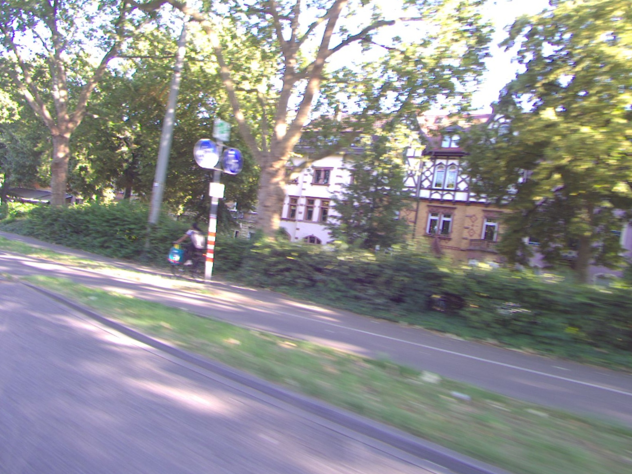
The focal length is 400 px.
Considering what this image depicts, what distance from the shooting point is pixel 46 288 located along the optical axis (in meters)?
7.84

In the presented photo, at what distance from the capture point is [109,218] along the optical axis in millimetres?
15488

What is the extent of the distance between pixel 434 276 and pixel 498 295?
134 centimetres

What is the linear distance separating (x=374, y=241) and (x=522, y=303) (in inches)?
542

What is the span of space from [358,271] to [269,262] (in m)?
2.76

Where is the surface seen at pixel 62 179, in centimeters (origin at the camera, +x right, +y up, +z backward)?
(-1175, 256, -1905)

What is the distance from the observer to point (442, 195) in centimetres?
3360

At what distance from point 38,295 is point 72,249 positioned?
9.98m

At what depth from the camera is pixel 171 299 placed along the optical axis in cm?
818

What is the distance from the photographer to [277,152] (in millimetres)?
12007

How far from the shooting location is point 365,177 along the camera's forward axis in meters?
21.6

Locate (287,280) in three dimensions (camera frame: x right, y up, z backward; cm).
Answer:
(-76, -111, -1072)

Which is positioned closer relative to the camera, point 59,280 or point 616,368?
point 616,368

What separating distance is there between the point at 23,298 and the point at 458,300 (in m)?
8.71

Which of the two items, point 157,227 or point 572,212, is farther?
point 572,212

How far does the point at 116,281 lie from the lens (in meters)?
9.54

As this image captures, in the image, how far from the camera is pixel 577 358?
277 inches

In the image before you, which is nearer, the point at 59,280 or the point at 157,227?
the point at 59,280

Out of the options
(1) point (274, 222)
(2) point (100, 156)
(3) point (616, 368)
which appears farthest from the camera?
(2) point (100, 156)

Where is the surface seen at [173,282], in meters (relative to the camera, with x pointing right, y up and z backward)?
(-3.66, -1.13, -10.40)

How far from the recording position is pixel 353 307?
932cm

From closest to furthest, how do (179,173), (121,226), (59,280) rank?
(59,280)
(121,226)
(179,173)

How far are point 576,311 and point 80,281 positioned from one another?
1023 cm
